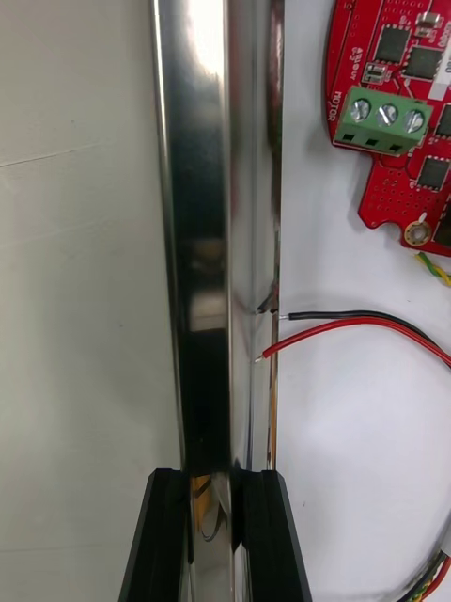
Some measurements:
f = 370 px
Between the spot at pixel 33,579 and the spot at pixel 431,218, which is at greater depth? spot at pixel 33,579
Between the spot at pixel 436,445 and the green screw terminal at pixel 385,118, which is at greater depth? spot at pixel 436,445
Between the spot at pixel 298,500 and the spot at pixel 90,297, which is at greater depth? spot at pixel 298,500
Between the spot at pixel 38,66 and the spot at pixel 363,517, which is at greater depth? spot at pixel 363,517
